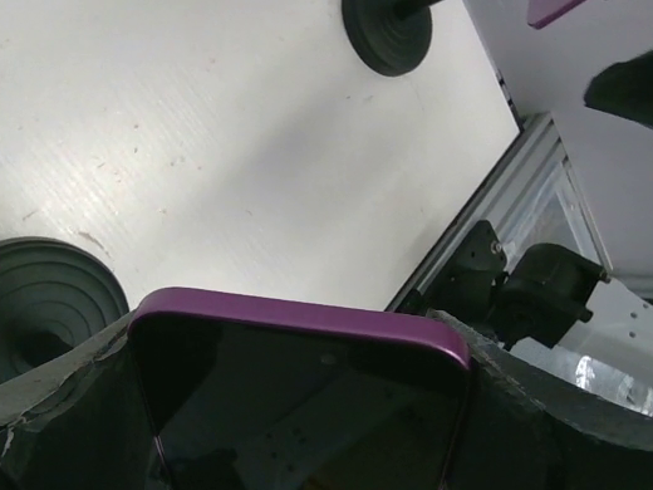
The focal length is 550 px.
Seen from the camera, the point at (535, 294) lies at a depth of 49.9 centimetres.
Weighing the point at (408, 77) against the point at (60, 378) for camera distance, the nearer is the point at (60, 378).
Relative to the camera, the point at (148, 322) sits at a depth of 11.0 centimetres.
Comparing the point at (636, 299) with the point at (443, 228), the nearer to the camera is the point at (636, 299).
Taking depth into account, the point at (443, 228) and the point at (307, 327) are 51.2 centimetres apart.
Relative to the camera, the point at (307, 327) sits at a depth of 10.6 centimetres.
